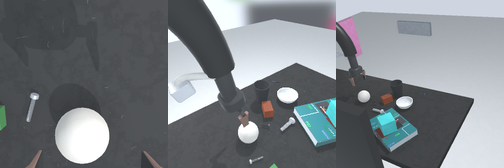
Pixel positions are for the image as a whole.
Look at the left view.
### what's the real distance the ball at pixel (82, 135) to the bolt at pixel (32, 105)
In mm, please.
92 millimetres.

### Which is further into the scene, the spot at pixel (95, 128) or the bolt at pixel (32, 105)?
The bolt at pixel (32, 105).

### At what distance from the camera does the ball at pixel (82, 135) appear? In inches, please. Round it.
8 inches.

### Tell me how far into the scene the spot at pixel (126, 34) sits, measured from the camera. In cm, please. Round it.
24 centimetres.

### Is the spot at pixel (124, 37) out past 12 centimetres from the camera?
Yep.

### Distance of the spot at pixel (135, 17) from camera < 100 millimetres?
Nope.

